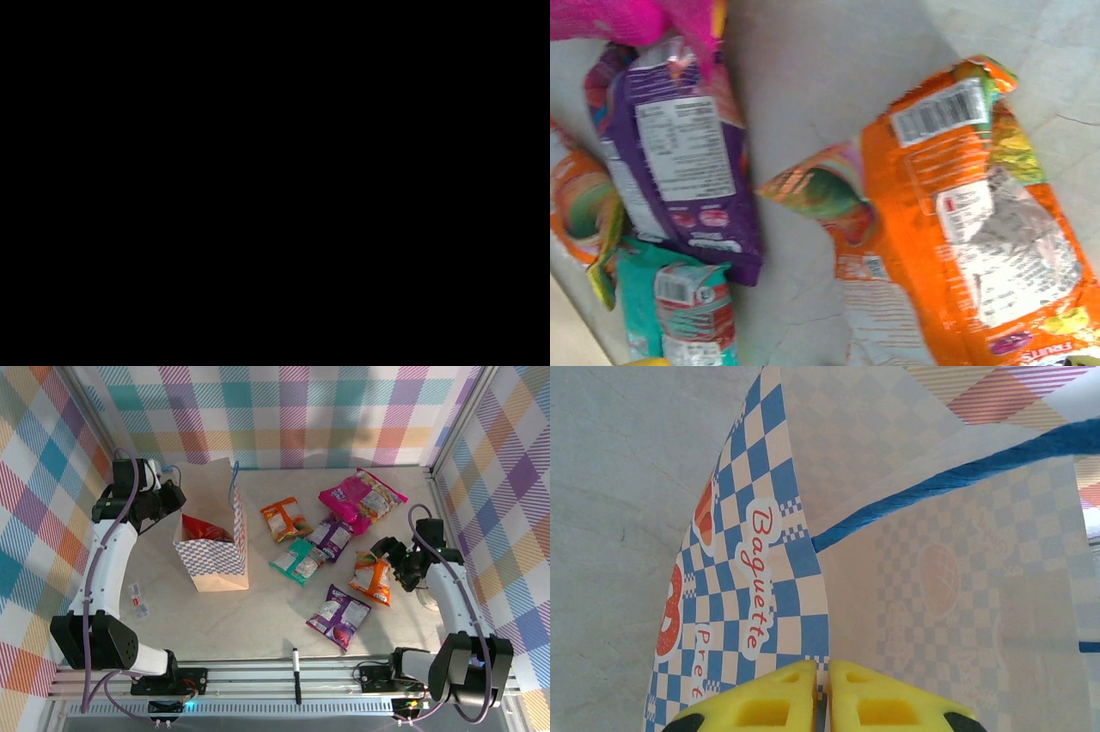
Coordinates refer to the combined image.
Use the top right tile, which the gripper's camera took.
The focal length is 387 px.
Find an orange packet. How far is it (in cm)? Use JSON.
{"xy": [962, 250], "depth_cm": 14.2}
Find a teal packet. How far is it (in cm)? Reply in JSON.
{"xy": [688, 339], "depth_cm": 26.4}
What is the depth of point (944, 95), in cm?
14.9
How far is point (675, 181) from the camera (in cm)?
23.8
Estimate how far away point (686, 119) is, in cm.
22.4
